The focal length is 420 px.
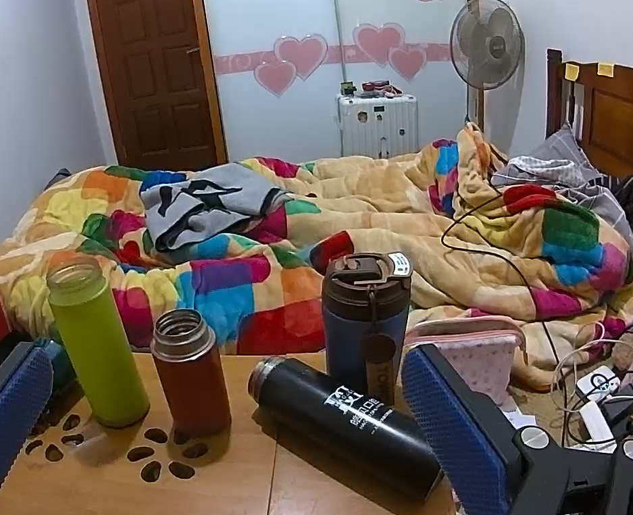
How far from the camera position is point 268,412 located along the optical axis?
389 millimetres

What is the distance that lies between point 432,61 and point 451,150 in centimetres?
134.5

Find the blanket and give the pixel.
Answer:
(368, 221)

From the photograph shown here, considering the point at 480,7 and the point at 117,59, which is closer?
the point at 480,7

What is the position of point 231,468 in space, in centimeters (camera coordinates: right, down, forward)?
(-7.0, 20.0, 35.2)

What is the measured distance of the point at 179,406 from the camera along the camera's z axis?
14.34 inches

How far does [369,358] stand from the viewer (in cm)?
36.9

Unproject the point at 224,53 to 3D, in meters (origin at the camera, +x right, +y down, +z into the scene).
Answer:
(-0.462, -1.114, 2.045)

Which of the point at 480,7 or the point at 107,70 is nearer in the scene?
the point at 480,7

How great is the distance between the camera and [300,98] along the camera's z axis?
218.8 centimetres

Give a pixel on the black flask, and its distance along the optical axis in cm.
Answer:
[351, 424], 33.5 cm

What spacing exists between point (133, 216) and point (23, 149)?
4.243ft

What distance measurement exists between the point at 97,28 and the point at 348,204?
99.86 inches

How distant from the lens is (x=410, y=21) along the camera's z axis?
1.995m

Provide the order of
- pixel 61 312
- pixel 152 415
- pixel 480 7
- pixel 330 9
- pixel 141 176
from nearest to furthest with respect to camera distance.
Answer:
pixel 61 312
pixel 152 415
pixel 141 176
pixel 480 7
pixel 330 9

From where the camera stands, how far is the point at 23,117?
174.8 cm

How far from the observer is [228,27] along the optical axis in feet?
6.487

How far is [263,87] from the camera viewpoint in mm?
2153

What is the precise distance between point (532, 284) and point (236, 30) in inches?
77.18
